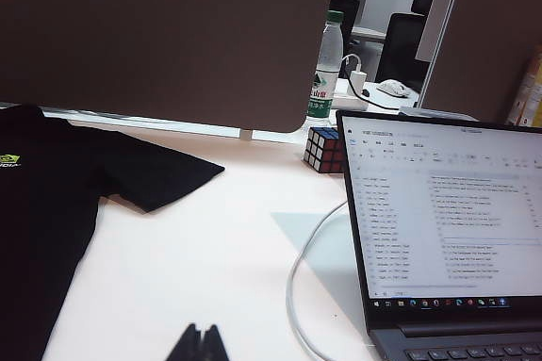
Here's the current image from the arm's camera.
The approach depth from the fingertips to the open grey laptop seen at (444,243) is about 24.9 cm.
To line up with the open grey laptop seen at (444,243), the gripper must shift right.
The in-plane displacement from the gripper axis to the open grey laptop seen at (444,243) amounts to 18.8 cm right and 18.0 cm down.
